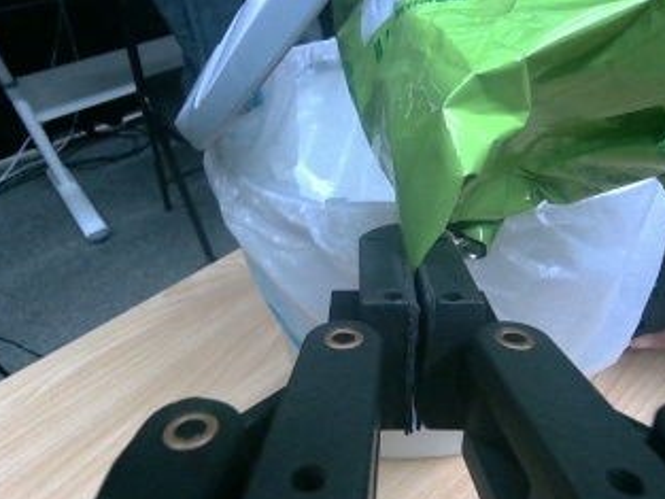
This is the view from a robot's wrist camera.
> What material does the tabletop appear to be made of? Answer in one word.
Wood
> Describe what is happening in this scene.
A black two-jawed gripper is holding a shiny green plastic bag or wrapper near a bin lined with a translucent white bag. The bin stands on a light wooden surface, and its lid seems to be tilted open. Behind it are a grey floor, some cables and a white furniture leg.
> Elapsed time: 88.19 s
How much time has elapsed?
The elapsed time is 88.19 s.
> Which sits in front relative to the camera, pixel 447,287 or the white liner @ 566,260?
Pixel 447,287 is in front.
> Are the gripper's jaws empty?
No, they're holding something.
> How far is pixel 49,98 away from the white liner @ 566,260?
I get 1764 millimetres.
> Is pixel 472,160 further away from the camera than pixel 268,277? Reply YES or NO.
NO.
